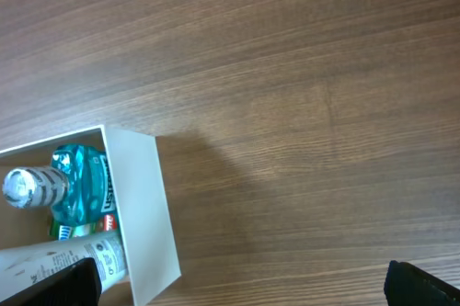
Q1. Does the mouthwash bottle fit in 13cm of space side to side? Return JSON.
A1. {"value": true}

